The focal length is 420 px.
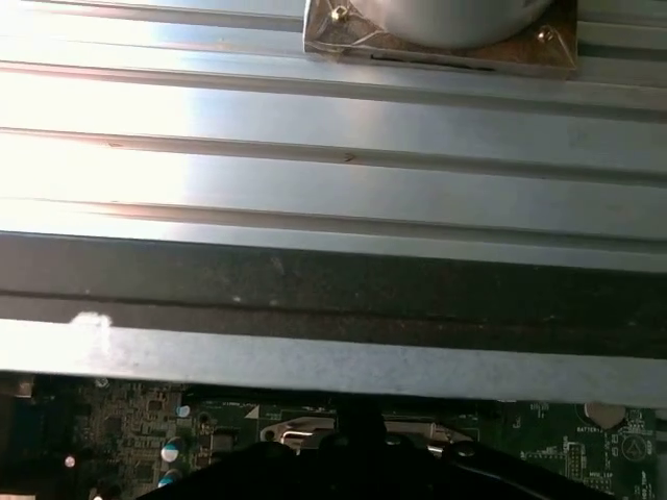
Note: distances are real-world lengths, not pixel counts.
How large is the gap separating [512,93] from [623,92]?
0.220 ft

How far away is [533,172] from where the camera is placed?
23.6 cm

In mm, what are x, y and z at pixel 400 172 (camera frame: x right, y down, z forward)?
(39, -47, 234)

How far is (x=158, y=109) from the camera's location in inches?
9.26

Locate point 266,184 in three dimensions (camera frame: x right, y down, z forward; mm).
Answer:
(-36, -39, 231)

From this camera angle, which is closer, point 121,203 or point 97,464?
point 97,464

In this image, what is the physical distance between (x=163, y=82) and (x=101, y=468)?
0.206m

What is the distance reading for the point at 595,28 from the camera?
247 millimetres

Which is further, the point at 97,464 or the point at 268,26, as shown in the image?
the point at 268,26

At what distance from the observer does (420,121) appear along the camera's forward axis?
0.239m

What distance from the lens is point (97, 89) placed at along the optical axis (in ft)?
0.773

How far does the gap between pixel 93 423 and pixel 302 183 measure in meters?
0.159

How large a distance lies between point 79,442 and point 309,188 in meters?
0.169

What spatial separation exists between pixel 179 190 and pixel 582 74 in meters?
0.244

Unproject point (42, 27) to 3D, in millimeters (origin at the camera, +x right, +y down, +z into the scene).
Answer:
(-170, -134, 240)

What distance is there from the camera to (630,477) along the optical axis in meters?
0.199

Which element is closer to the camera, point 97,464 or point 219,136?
point 97,464

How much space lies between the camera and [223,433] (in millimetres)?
193

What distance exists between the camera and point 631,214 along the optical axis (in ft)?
0.767

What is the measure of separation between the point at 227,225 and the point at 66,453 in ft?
0.433

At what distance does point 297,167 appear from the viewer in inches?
9.19
